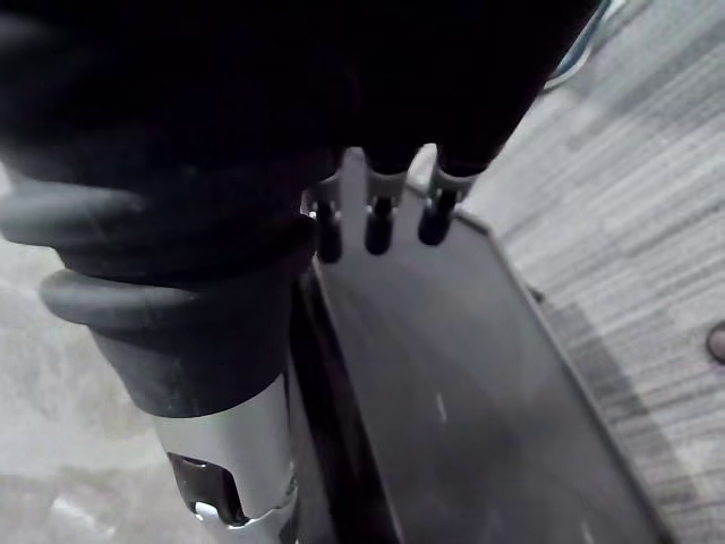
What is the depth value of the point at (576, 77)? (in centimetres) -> Roughly 59.6 centimetres.
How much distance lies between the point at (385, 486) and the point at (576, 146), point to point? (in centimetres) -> Roughly 65.0 centimetres.
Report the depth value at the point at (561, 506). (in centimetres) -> Roughly 23.8 centimetres.
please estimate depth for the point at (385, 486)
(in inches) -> Roughly 5.9 inches.
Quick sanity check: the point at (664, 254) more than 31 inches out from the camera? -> No.
